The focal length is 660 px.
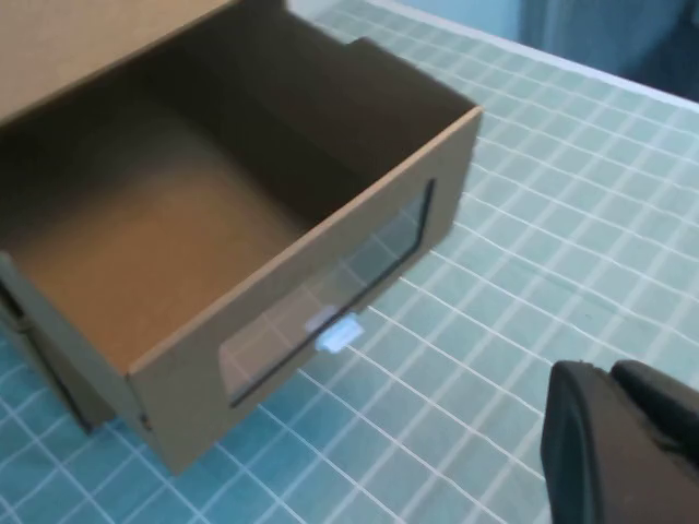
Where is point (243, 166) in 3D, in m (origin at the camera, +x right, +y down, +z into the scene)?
(-0.085, -0.080, 0.517)

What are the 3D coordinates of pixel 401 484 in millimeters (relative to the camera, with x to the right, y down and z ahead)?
(36, 159, 492)

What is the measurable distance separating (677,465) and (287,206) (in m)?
0.425

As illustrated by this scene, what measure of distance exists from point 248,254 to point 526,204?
1.064 ft

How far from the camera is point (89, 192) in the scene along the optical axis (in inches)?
19.70

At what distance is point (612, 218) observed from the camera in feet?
2.125

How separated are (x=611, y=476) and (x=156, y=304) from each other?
404mm

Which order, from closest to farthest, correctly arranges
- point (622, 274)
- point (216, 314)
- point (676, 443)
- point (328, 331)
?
point (676, 443) < point (216, 314) < point (328, 331) < point (622, 274)

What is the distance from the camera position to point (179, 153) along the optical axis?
0.523 meters

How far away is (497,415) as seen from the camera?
0.521 metres

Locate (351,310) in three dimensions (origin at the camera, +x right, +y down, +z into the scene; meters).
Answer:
(-0.001, 0.027, 0.431)

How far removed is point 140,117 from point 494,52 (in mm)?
500

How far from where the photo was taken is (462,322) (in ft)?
1.914

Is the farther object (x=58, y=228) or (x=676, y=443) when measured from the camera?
(x=58, y=228)

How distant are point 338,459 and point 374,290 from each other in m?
0.149

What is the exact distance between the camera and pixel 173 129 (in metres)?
0.537

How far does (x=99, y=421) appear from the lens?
20.93 inches

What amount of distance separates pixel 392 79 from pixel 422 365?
0.793 ft

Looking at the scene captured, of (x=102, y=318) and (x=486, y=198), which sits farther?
(x=486, y=198)

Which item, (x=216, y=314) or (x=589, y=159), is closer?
(x=216, y=314)

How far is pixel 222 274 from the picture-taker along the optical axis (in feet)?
1.527

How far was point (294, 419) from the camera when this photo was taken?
536mm

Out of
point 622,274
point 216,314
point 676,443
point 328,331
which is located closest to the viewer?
point 676,443
